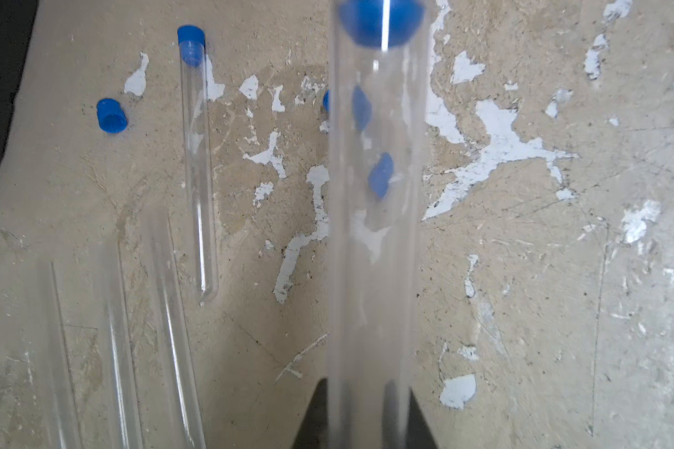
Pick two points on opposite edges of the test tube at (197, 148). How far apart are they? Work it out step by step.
Real size ≈ 16.2 cm
Endpoints: (190, 24), (206, 302)
Size in the image = √((206 − 190)² + (302 − 24)²) = 278 px
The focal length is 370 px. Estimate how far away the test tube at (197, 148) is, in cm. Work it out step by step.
Distance from the camera = focal length × real size / size in the image = 370 × 16.2 / 278 = 21.6 cm
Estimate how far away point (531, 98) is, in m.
0.175
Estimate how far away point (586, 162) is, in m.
0.163
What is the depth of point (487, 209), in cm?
17.4
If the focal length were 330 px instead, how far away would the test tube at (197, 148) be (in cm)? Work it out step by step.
Distance from the camera = focal length × real size / size in the image = 330 × 16.2 / 278 = 19.2 cm
